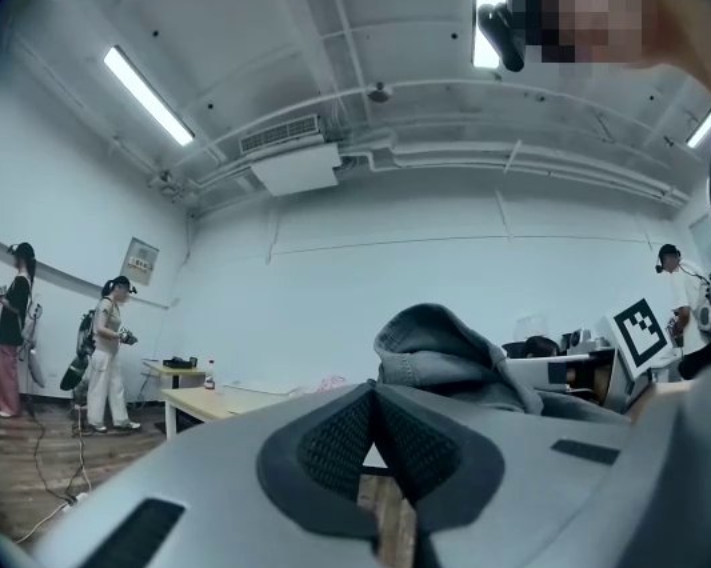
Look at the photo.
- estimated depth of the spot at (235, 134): 77.9 inches.
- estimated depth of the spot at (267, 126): 76.7 inches.
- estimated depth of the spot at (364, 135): 69.0 inches.
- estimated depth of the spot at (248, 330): 83.9 inches.
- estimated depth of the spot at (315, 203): 96.6 inches.
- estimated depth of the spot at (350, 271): 80.1 inches.
